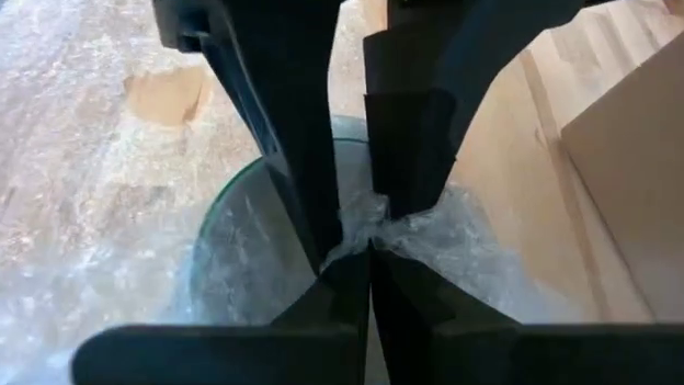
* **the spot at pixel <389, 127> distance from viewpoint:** 9.5 cm
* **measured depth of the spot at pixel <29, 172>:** 18.7 cm
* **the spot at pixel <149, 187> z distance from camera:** 19.6 cm
